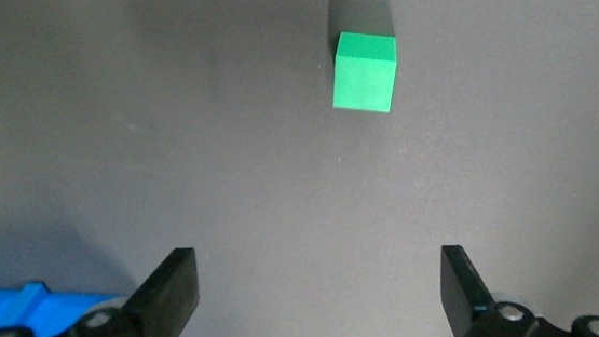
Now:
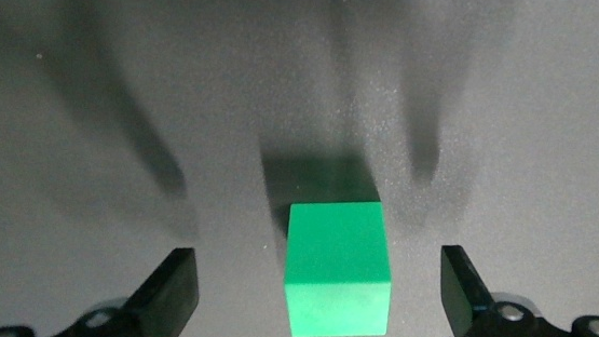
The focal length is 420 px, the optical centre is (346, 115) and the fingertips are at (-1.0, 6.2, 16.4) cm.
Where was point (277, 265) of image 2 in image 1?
[327, 79]
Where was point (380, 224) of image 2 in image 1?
[393, 47]
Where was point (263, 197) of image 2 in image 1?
[325, 24]
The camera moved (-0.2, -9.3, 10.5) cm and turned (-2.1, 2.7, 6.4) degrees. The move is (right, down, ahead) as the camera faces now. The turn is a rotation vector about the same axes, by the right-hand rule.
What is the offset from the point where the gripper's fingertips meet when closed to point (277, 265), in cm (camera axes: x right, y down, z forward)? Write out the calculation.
In image 1: (327, 79)
Lens distortion: small
With the camera's turn undone = (327, 79) rotated by (2.1, -2.7, -6.4) degrees = (302, 67)
Parallax in y = 67 − 265 = -198 px
Pixels from centre = 67 − 115 = -48 px
Depth = (focal length × move down − pixels from centre × move ahead) / parallax = (420 × (-9.3) − (-48) × 10.5) / (-198) = (-3906 − (-504)) / (-198) = -3402 / (-198) = 17.2 cm
Right of the camera = (x − centre x) × depth / focal length = (277 − 346) × 17.2 / 420 = -2.8 cm
Down from the camera = (y − centre y) × depth / focal length = (265 − 115) × 17.2 / 420 = 6.1 cm
From the fingertips = (right, down, depth) − fingertips = (-2.8, 6.1, 17.2) − (-1.0, 6.2, 16.4) = (-1.8, -0.1, 0.8) cm
Between the fingers? maybe
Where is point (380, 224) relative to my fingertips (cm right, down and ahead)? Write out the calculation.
In image 1: (393, 47)
Lens distortion: small
With the camera's turn undone = (393, 47) rotated by (2.1, -2.7, -6.4) degrees = (365, 28)
Parallax in y = 28 − 224 = -196 px
Pixels from centre = 28 − 115 = -87 px
Depth = (focal length × move down − pixels from centre × move ahead) / parallax = (420 × (-9.3) − (-87) × 10.5) / (-196) = (-3906 − (-913.5)) / (-196) = -2992.5 / (-196) = 15.3 cm
Right of the camera = (x − centre x) × depth / focal length = (380 − 346) × 15.3 / 420 = 1.2 cm
Down from the camera = (y − centre y) × depth / focal length = (224 − 115) × 15.3 / 420 = 4.0 cm
From the fingertips = (right, down, depth) − fingertips = (1.2, 4.0, 15.3) − (-1.0, 6.2, 16.4) = (2.2, -2.2, -1.1) cm
Between the fingers? no
